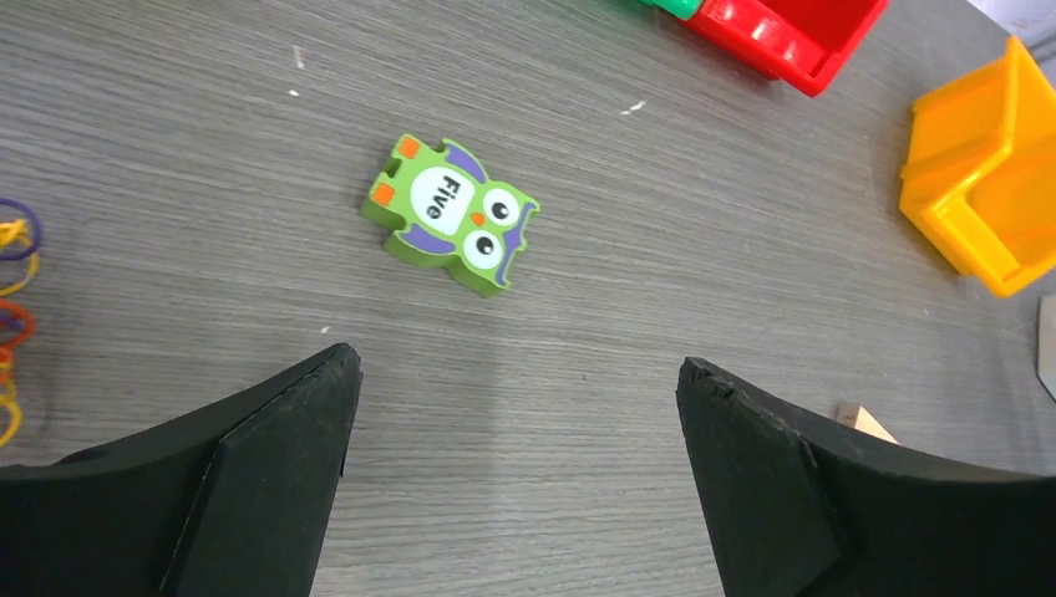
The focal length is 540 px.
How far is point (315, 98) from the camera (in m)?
0.230
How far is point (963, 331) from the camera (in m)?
0.458
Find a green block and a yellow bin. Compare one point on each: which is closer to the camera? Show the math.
Green block: pixel (456, 214), depth ≈ 22.9 cm
Yellow bin: pixel (1010, 218), depth ≈ 47.0 cm
Comparison: 22.9 < 47.0
Answer: green block
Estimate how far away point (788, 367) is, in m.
0.339
